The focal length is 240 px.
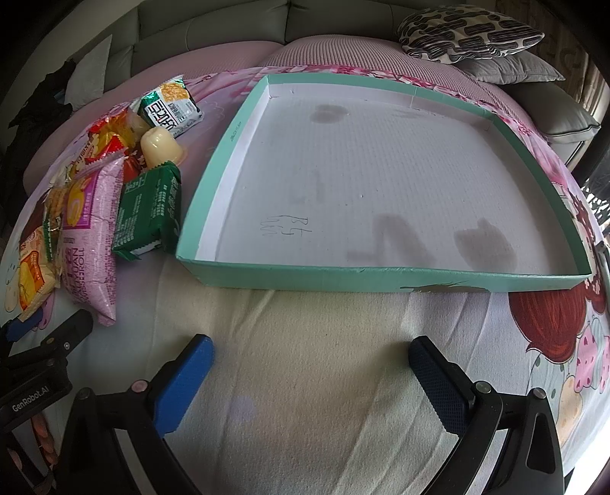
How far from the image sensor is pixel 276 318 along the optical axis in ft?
0.35

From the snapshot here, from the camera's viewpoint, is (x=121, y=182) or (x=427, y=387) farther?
(x=121, y=182)

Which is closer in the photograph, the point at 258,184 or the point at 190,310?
the point at 190,310

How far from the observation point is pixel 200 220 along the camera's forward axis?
10.9 cm

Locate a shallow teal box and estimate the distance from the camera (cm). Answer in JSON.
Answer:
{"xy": [381, 278], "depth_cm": 9.2}

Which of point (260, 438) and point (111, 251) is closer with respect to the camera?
point (260, 438)

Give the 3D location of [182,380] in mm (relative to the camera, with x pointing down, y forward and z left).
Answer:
(42, 73, 48)

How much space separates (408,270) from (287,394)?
0.239 ft

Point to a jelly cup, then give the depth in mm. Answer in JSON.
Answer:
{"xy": [159, 147], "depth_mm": 148}

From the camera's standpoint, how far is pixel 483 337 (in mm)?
100

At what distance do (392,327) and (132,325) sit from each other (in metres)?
0.14

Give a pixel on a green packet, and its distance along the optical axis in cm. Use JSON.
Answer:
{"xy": [149, 212], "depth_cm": 11.2}

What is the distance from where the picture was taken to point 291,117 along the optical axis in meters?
0.18

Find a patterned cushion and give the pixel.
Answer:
(469, 31)

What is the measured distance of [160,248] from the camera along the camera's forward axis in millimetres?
126

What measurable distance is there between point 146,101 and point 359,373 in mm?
289

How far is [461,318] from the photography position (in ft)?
0.35

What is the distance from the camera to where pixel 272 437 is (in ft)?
0.27

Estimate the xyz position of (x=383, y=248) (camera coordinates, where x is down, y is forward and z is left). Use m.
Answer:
(-0.011, 0.122, -0.040)

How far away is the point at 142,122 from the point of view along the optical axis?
0.538ft

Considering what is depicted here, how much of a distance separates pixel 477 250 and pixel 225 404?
6.54 inches
